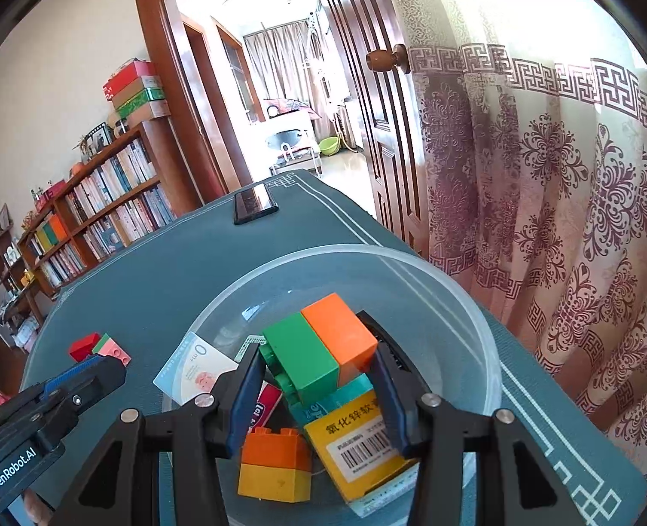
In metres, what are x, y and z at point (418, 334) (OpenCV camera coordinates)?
(0.069, 0.051, 0.178)

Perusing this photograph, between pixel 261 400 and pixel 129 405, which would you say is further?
pixel 129 405

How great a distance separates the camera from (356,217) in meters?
0.35

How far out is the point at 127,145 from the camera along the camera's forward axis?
87.5cm

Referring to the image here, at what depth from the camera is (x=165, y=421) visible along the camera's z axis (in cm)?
6.0

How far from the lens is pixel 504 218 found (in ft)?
1.22

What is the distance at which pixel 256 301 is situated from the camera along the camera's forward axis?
8.77 inches

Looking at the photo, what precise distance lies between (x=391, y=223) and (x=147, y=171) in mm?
1105

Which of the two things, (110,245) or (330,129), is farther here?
(330,129)

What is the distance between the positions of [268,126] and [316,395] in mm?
4344

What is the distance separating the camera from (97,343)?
0.23 m

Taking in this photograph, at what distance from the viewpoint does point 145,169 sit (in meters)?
0.95

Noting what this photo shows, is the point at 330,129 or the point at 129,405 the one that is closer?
the point at 129,405

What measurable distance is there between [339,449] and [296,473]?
3.6 centimetres

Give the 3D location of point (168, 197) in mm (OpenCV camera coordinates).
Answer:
(-665, -298, 982)

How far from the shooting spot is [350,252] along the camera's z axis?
219mm

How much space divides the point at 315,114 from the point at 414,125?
419.9 centimetres

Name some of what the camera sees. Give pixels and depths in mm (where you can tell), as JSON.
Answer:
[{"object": "green-and-orange brick", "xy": [321, 349], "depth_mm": 98}, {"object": "patterned curtain", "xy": [579, 203]}, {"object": "clear plastic bowl", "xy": [471, 306]}]
